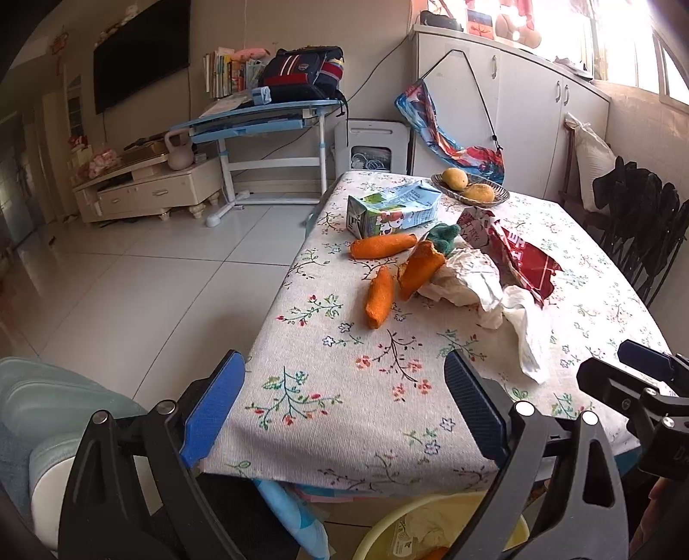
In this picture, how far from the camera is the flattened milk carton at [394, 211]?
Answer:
11.3 in.
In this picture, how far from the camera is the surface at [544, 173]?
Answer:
41.2 in.
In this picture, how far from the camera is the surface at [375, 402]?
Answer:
5.9 in.
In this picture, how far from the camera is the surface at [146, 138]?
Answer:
48.7 in.
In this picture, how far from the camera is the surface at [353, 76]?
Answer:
44.2 in.
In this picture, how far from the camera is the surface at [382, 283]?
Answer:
8.6 in.
